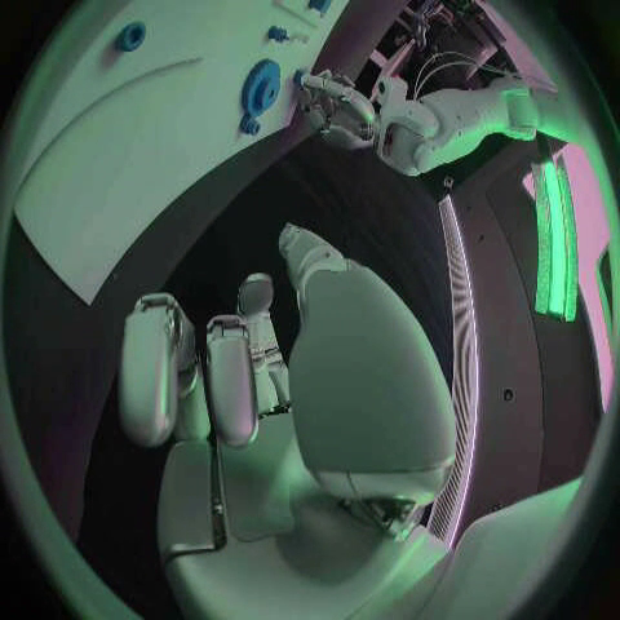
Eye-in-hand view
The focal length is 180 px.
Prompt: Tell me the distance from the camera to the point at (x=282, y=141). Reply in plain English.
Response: Somewhere near 13.1 inches.

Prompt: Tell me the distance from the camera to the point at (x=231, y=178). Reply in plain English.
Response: Somewhere near 9.9 inches.

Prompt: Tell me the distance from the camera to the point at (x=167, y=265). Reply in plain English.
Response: Somewhere near 8.1 inches.

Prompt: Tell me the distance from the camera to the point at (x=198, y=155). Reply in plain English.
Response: Somewhere near 5.6 inches.

